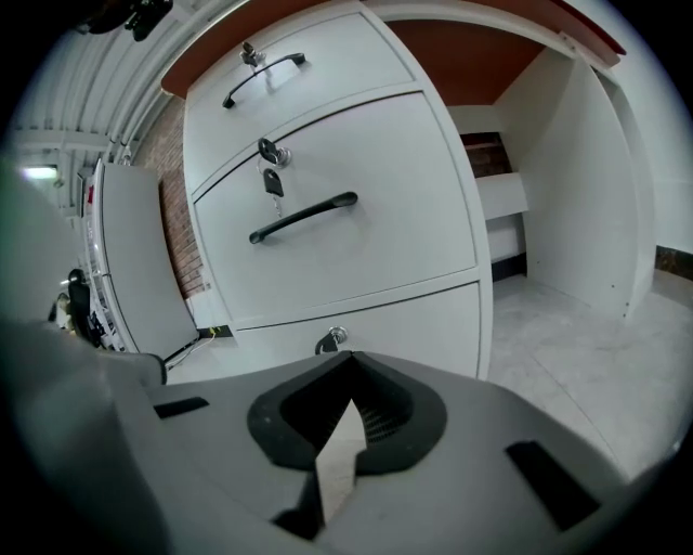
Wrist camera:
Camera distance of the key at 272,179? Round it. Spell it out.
eleven centimetres
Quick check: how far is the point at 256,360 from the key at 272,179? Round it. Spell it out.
twenty-three centimetres
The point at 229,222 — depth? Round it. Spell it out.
sixteen centimetres
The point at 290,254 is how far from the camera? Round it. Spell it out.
fifteen centimetres
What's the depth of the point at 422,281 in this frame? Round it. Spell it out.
fourteen centimetres
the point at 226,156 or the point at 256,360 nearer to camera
the point at 226,156
